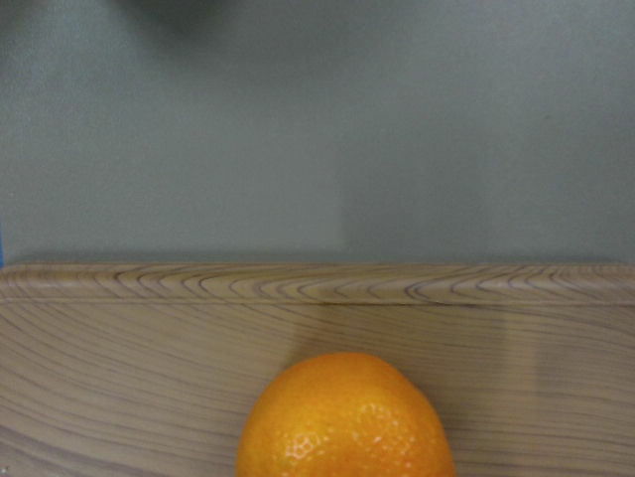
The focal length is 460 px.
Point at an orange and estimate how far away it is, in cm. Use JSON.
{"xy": [340, 414], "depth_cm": 13.8}
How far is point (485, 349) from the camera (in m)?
0.179
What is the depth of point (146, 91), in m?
0.195
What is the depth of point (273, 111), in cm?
19.4
